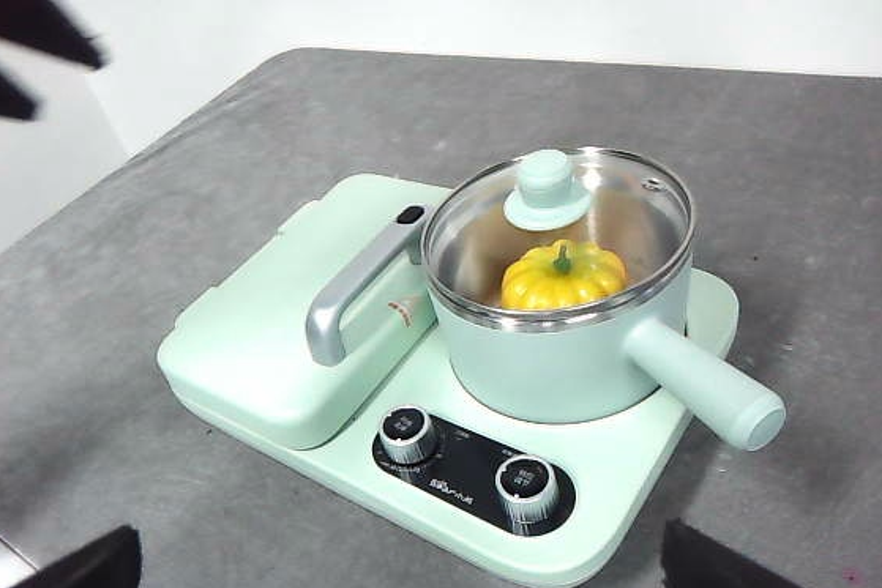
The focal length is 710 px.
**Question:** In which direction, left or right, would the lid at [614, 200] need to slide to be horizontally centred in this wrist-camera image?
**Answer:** Left

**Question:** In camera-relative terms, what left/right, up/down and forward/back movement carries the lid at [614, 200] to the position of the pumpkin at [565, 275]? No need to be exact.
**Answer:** 3 centimetres left / 4 centimetres down / 1 centimetre forward

